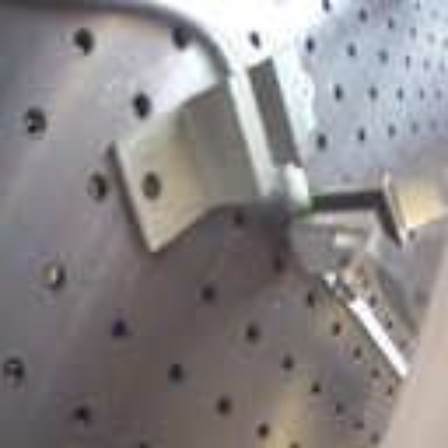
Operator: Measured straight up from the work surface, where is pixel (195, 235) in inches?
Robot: ~0.0 in.
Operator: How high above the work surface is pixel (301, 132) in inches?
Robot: ~1.1 in.
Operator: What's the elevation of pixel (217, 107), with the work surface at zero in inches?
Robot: ~0.8 in.
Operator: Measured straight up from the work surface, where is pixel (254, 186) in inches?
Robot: ~1.0 in.
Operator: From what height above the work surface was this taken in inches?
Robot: ~4.2 in.
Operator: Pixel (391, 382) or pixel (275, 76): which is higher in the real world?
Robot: Pixel (275, 76).
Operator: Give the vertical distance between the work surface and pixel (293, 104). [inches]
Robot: ~1.1 in.
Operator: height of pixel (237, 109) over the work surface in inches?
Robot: ~1.1 in.
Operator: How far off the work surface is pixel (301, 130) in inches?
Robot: ~1.1 in.
